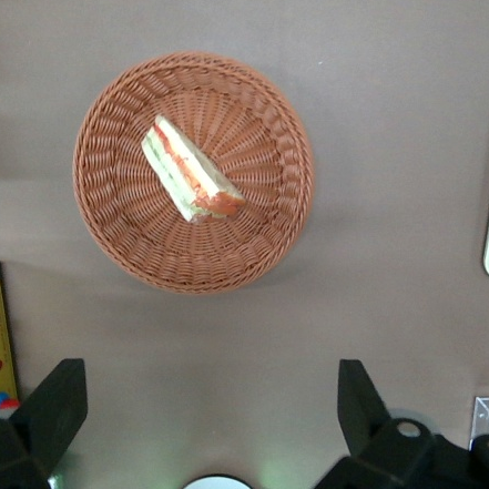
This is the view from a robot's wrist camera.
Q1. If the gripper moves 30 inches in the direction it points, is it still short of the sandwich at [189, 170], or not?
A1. No.

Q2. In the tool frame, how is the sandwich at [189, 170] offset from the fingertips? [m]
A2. The fingertips will meet the sandwich at [189, 170] after a gripper-frame move of 0.051 metres left, 0.064 metres up and 0.323 metres forward.

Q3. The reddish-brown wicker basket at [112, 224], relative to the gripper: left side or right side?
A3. The side of the gripper that the reddish-brown wicker basket at [112, 224] is on is the left.

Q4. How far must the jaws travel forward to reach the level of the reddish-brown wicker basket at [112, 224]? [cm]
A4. Counting only the direction the gripper points, the reddish-brown wicker basket at [112, 224] is ahead of the jaw tips by 40.2 centimetres.

